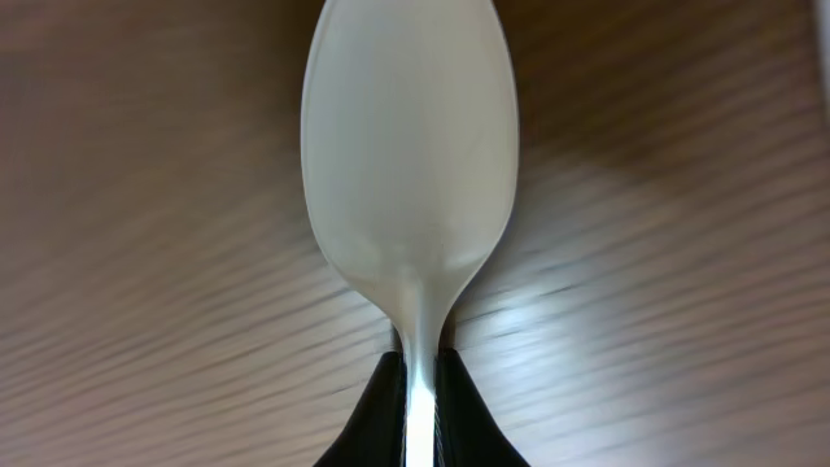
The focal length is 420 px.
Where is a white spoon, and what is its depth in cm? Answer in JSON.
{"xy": [410, 118], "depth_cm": 7.1}
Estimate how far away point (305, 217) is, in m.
0.090
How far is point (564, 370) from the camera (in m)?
0.099
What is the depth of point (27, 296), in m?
0.114
